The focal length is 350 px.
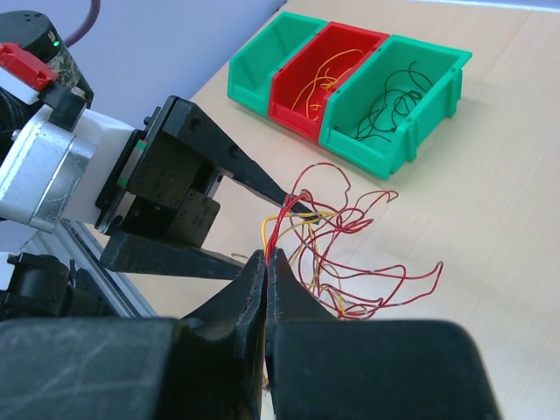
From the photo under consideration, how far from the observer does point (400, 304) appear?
378 mm

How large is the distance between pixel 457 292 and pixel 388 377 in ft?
1.258

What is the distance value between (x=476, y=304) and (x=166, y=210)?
0.318m

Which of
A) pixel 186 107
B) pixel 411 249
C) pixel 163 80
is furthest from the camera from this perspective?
pixel 163 80

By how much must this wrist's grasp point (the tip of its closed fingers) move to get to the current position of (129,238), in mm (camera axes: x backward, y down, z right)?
(-39, -5, -78)

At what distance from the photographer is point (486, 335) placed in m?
0.335

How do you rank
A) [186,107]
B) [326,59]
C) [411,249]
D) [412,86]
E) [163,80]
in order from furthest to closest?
[163,80] → [326,59] → [412,86] → [411,249] → [186,107]

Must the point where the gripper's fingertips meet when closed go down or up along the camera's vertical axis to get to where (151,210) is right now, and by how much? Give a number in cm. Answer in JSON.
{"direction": "up", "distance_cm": 2.1}

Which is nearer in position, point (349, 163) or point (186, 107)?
point (186, 107)

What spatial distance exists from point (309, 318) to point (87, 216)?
16.4 cm

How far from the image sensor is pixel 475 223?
1.290ft

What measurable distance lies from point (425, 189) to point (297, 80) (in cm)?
27.5

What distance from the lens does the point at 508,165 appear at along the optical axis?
413 millimetres

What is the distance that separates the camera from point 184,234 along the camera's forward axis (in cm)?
24.2

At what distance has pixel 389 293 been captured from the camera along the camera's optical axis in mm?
388

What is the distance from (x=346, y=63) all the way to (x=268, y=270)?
0.538 metres

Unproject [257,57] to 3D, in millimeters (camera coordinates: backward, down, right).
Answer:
(-632, -285, -44)

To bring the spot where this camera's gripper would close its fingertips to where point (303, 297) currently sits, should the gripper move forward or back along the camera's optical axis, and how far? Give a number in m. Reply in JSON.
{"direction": "back", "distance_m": 0.058}

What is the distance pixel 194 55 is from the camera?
29.86 inches

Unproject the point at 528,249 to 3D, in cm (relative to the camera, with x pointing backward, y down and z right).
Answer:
(-35.9, 3.9, 26.0)

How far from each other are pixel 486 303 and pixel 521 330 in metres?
0.036

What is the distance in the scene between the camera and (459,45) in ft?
1.776

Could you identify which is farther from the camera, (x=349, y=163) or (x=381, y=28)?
(x=381, y=28)

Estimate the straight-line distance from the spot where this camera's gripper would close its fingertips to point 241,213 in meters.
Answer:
0.380

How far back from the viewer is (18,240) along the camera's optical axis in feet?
2.212

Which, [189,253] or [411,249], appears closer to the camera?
[189,253]

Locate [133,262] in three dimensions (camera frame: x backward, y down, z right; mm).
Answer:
(-191, 28, -82)
